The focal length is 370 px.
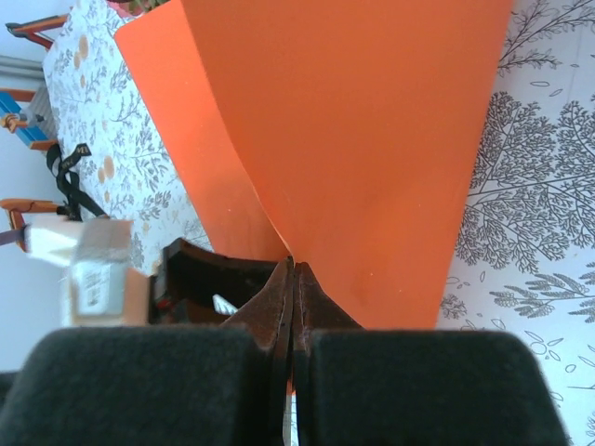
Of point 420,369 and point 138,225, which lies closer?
point 420,369

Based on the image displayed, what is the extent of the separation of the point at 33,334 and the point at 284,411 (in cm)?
87.8

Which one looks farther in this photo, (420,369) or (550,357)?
(550,357)

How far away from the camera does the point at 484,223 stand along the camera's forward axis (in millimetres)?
230

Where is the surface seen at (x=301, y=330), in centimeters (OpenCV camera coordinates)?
(0.0, 2.3, 7.8)

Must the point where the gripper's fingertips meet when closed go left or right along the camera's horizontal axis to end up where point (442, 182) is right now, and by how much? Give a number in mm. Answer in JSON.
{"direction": "right", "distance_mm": 88}

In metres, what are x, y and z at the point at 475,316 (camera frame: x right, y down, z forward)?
(0.117, 0.063, 0.242)

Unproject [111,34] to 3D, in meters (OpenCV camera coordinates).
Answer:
(-0.276, -0.274, 0.530)

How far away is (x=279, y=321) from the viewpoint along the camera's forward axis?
0.084 metres

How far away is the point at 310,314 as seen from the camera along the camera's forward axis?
8.9cm

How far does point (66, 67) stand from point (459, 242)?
746 mm

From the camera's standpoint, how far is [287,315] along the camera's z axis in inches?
3.50

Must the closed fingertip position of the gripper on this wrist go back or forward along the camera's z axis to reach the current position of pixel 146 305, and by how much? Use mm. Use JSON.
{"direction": "forward", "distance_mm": 72}

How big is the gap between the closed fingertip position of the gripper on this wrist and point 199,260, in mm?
130

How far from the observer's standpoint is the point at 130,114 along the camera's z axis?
1.721ft

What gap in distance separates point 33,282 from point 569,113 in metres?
0.904

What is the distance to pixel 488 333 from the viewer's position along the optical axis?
1.37 inches

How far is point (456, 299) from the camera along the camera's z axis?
0.249 metres

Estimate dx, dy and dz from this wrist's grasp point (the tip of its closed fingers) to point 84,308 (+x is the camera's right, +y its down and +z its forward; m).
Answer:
(-0.111, 0.026, 0.040)

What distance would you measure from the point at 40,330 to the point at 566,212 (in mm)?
898

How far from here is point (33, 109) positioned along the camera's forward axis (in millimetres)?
793

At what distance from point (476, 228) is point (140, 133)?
455 millimetres

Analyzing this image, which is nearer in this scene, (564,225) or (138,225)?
(564,225)

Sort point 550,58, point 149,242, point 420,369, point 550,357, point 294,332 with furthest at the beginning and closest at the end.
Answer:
point 149,242
point 550,357
point 550,58
point 294,332
point 420,369

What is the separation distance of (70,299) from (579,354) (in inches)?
11.04

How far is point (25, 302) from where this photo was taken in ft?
2.398

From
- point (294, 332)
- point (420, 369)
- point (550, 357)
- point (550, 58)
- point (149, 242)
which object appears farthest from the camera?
point (149, 242)
